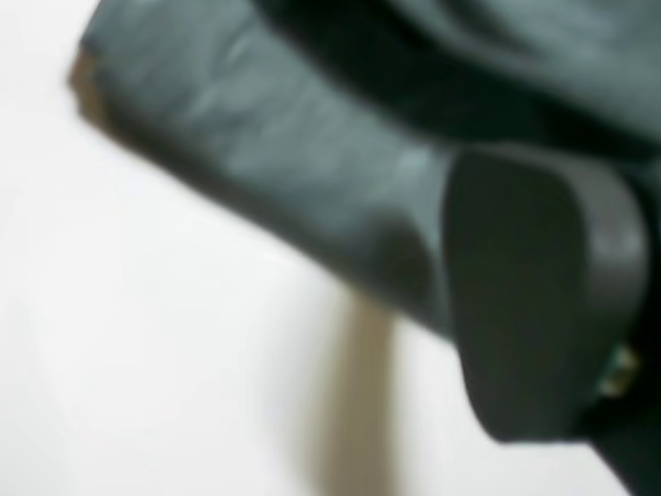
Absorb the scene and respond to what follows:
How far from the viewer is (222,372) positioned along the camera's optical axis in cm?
14.0

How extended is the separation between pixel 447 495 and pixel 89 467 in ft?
0.237

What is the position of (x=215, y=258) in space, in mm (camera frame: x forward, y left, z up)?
(140, 24, -2)

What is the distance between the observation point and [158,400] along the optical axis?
139 millimetres

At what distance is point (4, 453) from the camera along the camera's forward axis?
13.5cm

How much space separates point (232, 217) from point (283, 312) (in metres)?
0.022

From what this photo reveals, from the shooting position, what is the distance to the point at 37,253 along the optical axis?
0.135 m

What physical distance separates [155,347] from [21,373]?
0.094 ft

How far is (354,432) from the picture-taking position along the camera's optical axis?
144mm

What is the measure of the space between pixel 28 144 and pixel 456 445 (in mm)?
105

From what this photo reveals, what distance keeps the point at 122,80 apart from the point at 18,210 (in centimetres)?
3.4

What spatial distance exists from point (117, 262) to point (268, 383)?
0.039 metres

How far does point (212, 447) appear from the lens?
5.51 inches

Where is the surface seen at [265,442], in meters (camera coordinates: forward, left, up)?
(0.141, 0.014, -0.039)

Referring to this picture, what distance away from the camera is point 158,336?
0.454ft

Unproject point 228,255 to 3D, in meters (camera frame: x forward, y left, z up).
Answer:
(0.140, 0.021, -0.002)

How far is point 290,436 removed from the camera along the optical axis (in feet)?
0.466

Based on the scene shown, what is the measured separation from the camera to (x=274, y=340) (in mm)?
141
